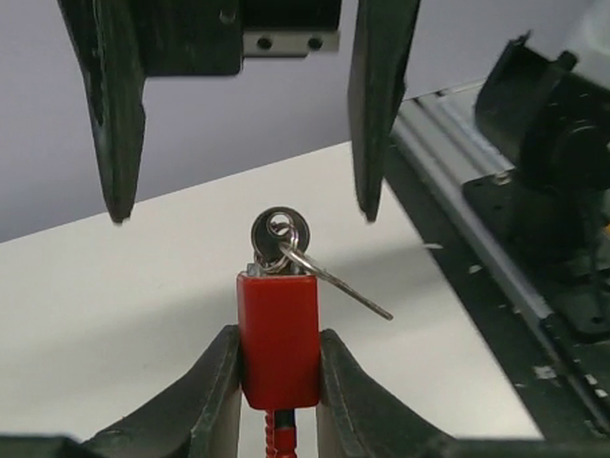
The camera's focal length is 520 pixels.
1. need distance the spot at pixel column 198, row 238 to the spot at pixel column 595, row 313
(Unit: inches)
14.1 in
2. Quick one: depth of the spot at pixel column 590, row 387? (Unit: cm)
31.9 cm
